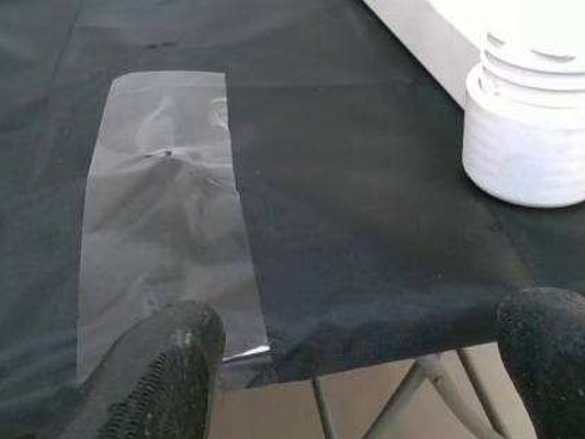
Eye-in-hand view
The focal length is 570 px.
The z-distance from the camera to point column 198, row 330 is 3.5in.
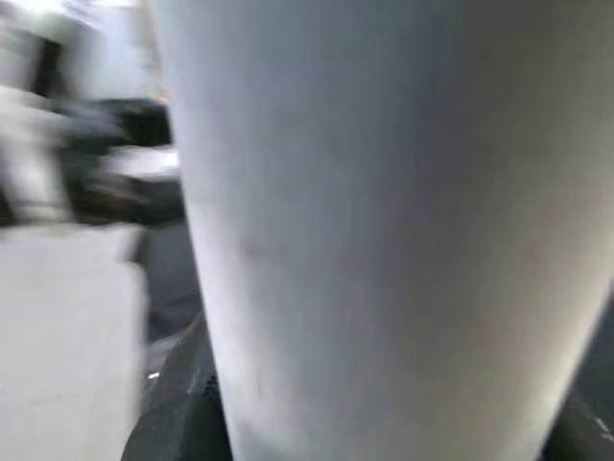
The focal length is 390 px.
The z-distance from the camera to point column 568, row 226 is 1.7in.
